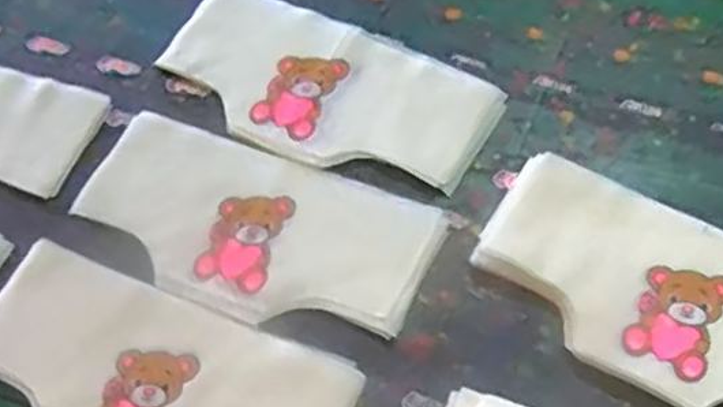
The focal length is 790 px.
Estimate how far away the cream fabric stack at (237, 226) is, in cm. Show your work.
Endpoints: (85, 182), (416, 293)
True span ≈ 27.6 cm
Span in the image = √((416 − 85)² + (293 − 182)²) = 349 px
Depth = focal length × true span ÷ span in the image = 790 × 27.6 ÷ 349 = 62.5 cm
